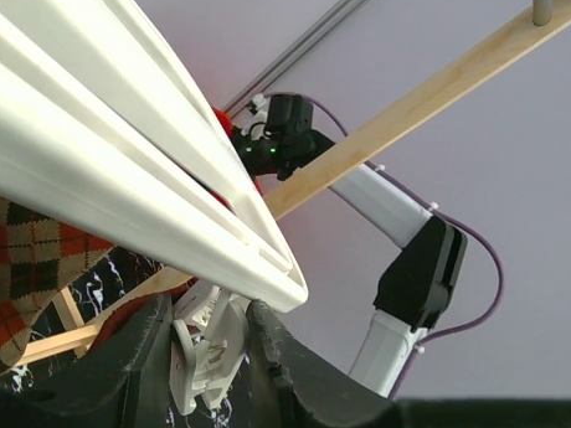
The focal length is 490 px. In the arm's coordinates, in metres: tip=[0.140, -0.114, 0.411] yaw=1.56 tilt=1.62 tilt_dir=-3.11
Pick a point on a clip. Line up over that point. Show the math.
Clip: at (206, 359)
Going straight down, the gripper lands at: (211, 307)
Gap right in the picture ≈ 0.006 m
Gap up in the picture ≈ -0.012 m
Picture right, in the arm's axes = (cos(yaw), sin(yaw)) = (cos(1.56), sin(1.56)) = (0.011, 1.000)
Picture up, in the arm's axes = (-sin(yaw), cos(yaw)) = (-1.000, 0.011)
Move = gap right × picture right + gap up × picture up = 0.006 × (0.011, 1.000) + (-0.012) × (-1.000, 0.011) = (0.012, 0.006) m
Target = tip + move = (0.140, -0.114) + (0.012, 0.006) = (0.152, -0.108) m
Length of the move = √(0.012² + 0.006²) = 0.013 m
Lined up before moving (within 0.02 m)? 0.013 < 0.02, so yes
